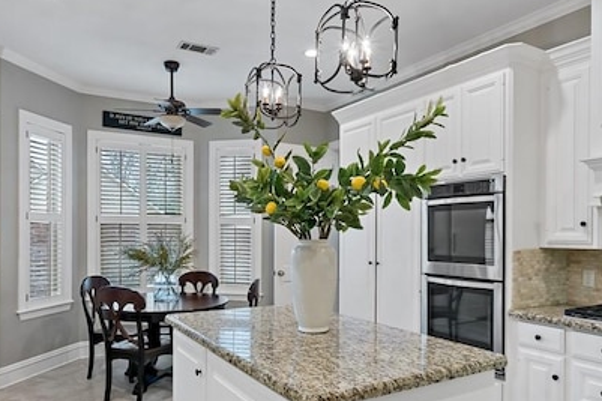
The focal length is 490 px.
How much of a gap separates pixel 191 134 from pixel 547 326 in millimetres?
4288

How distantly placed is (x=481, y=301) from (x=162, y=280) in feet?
9.32

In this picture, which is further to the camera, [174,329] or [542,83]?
[542,83]

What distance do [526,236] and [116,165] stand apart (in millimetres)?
4257

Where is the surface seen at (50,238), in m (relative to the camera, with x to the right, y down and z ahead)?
(-2.49, 0.38, 4.76)

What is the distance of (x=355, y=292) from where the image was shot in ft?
13.8

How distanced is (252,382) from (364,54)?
1303 mm

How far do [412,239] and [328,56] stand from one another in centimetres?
182

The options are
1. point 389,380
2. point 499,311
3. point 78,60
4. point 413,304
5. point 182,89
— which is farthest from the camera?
point 182,89

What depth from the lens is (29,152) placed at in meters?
4.50

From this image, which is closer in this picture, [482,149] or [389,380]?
[389,380]

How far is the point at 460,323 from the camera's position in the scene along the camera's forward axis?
3.27 meters

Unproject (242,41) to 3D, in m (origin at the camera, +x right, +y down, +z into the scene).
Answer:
(-0.48, -1.29, 4.04)

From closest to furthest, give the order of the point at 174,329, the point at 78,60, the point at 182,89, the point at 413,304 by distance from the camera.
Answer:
the point at 174,329, the point at 413,304, the point at 78,60, the point at 182,89

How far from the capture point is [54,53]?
14.1ft

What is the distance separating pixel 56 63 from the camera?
457cm

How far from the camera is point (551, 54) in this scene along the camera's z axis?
3132 mm

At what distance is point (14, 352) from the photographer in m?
4.28

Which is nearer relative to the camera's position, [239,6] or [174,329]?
[174,329]

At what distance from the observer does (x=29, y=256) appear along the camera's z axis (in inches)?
177

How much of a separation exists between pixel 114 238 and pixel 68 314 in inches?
37.0

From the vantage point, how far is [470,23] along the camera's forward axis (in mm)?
3645

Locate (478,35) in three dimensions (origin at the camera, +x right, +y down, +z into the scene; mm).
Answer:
(1361, -1264, 3842)
